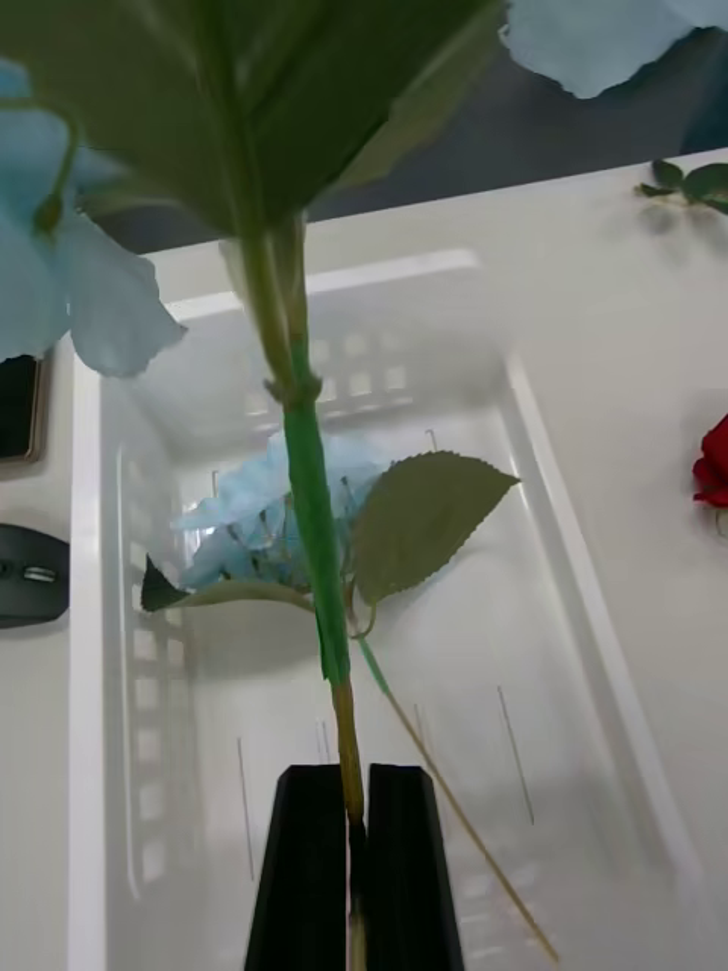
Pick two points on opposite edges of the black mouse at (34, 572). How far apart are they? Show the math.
Actual span: about 6.2 cm
Edge pixels: (34, 531), (34, 624)
Span in pixels = 624 - 531 = 93 px
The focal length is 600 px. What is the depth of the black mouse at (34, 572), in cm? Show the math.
Depth = focal length * actual span / span in pixels = 600 * 6.2 / 93 = 40.0 cm
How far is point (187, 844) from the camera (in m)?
0.320
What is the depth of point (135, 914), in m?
0.257
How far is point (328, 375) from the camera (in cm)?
40.1
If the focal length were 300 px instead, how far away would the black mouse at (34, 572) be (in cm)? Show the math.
Depth = focal length * actual span / span in pixels = 300 * 6.2 / 93 = 20.0 cm
